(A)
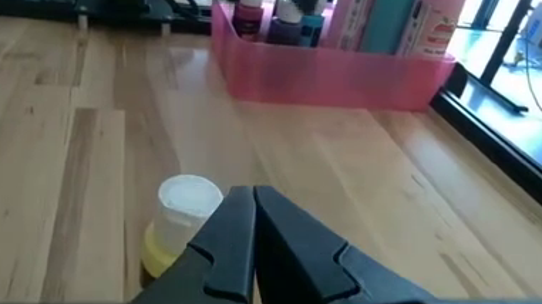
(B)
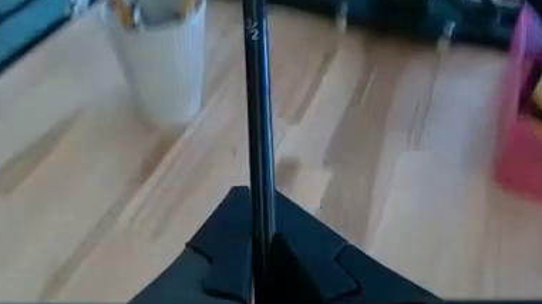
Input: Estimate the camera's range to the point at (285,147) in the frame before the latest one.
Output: Roughly 42.4 cm.
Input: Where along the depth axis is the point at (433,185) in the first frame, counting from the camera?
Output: 42.8 cm.
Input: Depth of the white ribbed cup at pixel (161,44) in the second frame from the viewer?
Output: I'd say 33.0 cm.
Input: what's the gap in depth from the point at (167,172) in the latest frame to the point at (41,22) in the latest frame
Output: 15.8 cm behind.
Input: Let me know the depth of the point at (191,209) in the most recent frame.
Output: The depth is 34.7 cm.
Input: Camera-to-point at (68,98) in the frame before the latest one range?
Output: The camera is 41.0 cm from the point at (68,98) in the frame before the latest one.
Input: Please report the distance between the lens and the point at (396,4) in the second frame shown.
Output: Its depth is about 50.3 cm.
